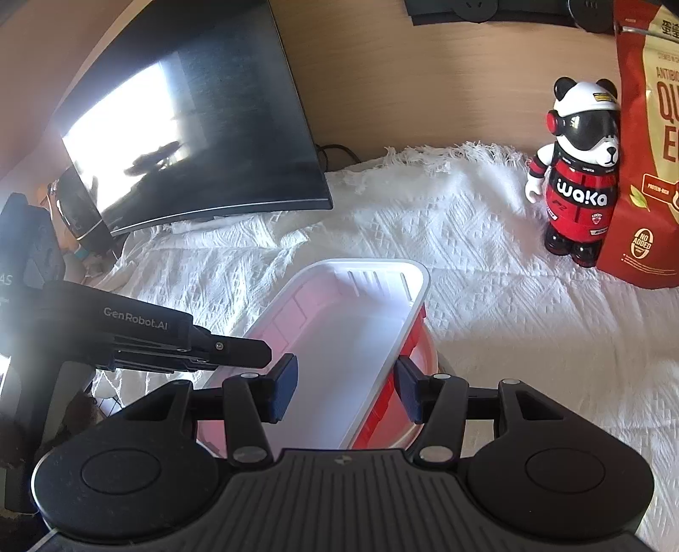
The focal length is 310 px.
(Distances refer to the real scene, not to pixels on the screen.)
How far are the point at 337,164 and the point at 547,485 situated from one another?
0.55 meters

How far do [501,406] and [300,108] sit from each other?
1.247ft

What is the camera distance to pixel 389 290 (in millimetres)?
207

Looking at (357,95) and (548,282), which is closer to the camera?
(548,282)

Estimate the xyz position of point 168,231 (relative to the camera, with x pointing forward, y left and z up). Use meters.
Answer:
(0.637, 0.400, 0.124)

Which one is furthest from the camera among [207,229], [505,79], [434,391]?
[207,229]

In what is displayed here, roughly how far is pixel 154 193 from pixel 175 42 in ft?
1.11

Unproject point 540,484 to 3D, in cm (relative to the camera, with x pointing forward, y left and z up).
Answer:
(4.2, -3.7, -3.7)

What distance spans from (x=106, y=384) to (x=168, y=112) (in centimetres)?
46.9

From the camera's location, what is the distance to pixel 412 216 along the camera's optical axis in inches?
17.40

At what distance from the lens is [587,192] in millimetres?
263

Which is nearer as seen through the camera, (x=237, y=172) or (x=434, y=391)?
(x=434, y=391)

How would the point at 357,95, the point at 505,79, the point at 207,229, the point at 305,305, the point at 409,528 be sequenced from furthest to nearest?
the point at 207,229
the point at 357,95
the point at 505,79
the point at 305,305
the point at 409,528

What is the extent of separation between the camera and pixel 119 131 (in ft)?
1.52

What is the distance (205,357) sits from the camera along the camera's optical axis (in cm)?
16.3

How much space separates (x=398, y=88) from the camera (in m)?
0.39

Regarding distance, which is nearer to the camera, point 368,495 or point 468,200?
point 368,495

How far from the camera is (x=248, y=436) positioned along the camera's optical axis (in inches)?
2.44

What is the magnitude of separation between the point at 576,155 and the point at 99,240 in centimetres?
109.9

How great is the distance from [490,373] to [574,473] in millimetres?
292

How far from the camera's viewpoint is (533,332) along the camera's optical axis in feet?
1.03

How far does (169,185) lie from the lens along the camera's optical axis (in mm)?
531

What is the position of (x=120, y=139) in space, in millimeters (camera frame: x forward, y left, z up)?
(480, 459, 302)
